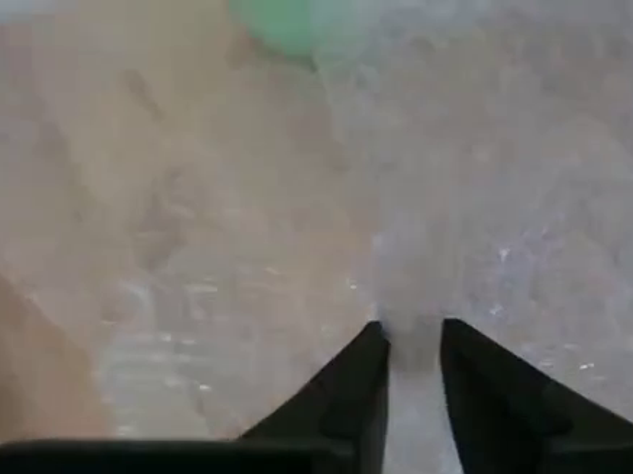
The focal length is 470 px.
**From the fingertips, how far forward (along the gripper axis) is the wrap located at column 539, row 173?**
7.8 cm.

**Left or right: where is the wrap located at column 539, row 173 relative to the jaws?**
Right.

